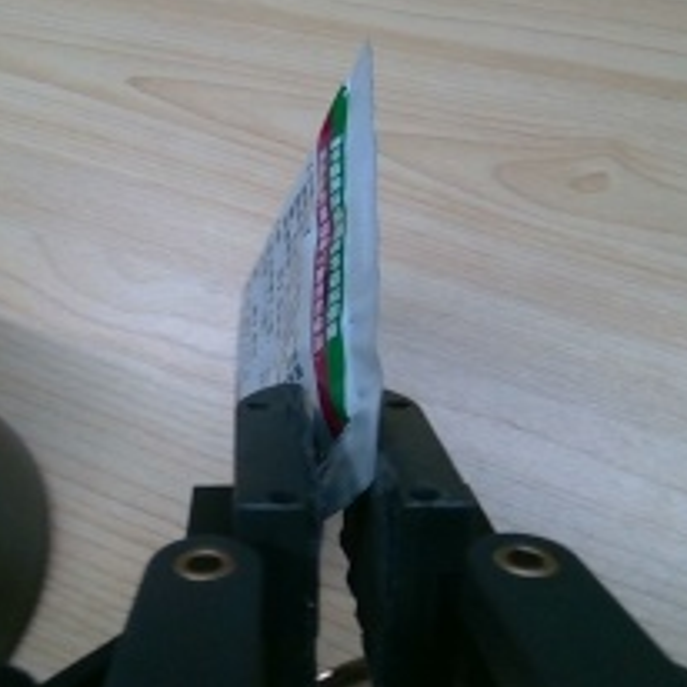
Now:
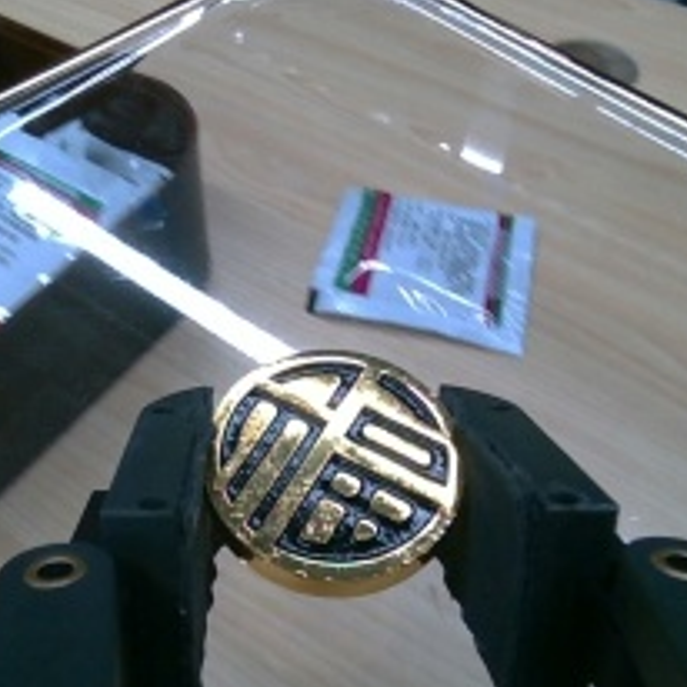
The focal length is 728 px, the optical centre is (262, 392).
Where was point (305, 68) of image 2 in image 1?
[163, 57]
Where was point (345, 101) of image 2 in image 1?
[237, 107]
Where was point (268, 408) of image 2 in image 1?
moved
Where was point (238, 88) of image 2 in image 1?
[62, 122]
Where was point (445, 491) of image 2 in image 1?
moved
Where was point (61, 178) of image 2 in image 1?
out of view
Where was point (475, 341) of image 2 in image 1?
hidden
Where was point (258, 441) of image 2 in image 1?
moved
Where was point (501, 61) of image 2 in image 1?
out of view
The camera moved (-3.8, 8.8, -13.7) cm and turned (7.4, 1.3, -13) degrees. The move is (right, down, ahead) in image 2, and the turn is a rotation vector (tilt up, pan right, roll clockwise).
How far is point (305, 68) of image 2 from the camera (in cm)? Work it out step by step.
Same point in image 1: (163, 57)
Lens distortion: small
Without the rotation = (163, 57) rotated by (-7.4, -1.3, 13) degrees = (216, 149)
Parallax in x = 216 − 305 = -89 px
Pixels from centre = 216 − 262 = -46 px
Depth = (focal length × move right − pixels from centre × move ahead) / parallax = (728 × (-3.8) − (-46) × (-13.7)) / (-89) = (-2766.4 − 630.2) / (-89) = -3396.6 / (-89) = 38.2 cm
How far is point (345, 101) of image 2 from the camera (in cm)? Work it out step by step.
Same point in image 1: (237, 107)
Lens distortion: small
Without the rotation = (237, 107) rotated by (-7.4, -1.3, 13) degrees = (274, 210)
Parallax in y = 210 − 101 = 109 px
Pixels from centre = 210 − 392 = -182 px
Depth = (focal length × move down − pixels from centre × move ahead) / parallax = (728 × 8.8 − (-182) × (-13.7)) / 109 = (6406.4 − 2493.4) / 109 = 3913 / 109 = 35.9 cm
